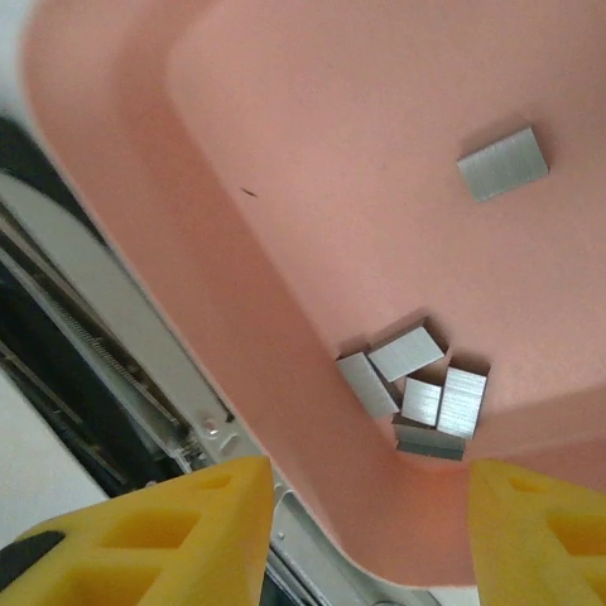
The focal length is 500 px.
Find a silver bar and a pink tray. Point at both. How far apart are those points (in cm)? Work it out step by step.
Silver bar: pixel (508, 164), depth ~ 12.2 cm
Pink tray: pixel (338, 110), depth ~ 13.8 cm
Difference in the image plane ~ 4.7 cm
Depth difference = 13.8 - 12.2 = 1.6 cm
Total distance = sqrt(difference in the image plane**2 + depth difference**2) = sqrt(4.7**2 + 1.6**2) = 5.0 cm
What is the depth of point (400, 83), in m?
0.128
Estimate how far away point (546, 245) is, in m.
0.133
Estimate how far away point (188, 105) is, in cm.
15.4
